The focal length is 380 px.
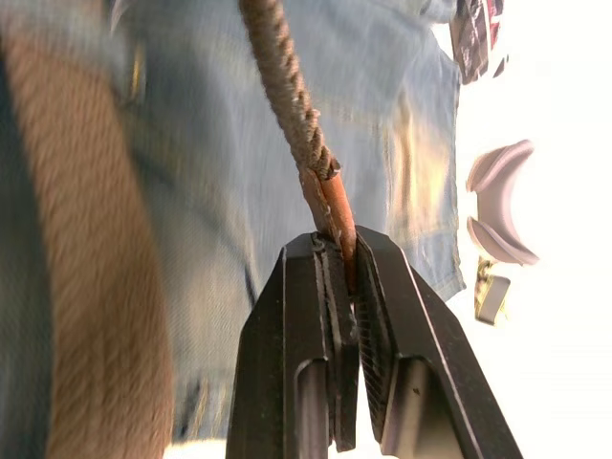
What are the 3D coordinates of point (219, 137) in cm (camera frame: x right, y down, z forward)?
(-3.5, -3.5, 15.1)

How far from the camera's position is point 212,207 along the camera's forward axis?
0.480 feet

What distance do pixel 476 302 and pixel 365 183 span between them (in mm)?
381

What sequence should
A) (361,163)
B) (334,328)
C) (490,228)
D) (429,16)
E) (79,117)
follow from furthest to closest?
(490,228)
(429,16)
(361,163)
(79,117)
(334,328)

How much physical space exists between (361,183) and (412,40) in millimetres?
166

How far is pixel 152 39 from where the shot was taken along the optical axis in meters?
0.126

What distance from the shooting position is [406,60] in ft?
1.052

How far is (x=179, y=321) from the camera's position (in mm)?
129

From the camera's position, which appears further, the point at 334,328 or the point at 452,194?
the point at 452,194

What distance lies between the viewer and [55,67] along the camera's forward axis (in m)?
0.090

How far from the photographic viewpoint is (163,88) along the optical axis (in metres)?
0.129

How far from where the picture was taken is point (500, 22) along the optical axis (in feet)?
1.599

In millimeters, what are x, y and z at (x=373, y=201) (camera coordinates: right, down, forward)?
(47, -16, 264)

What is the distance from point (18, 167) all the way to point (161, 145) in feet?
0.169

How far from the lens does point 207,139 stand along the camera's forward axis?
0.476 feet

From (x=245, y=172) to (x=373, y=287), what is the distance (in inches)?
4.26

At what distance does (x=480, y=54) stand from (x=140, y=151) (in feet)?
1.648

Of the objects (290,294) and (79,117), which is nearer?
(290,294)

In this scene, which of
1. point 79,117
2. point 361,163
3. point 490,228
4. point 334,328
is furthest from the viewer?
point 490,228

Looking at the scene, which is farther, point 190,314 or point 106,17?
point 190,314

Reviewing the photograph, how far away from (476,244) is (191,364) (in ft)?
1.584

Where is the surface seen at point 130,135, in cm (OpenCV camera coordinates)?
(-5.5, -2.8, 11.8)

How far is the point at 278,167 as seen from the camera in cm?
18.4
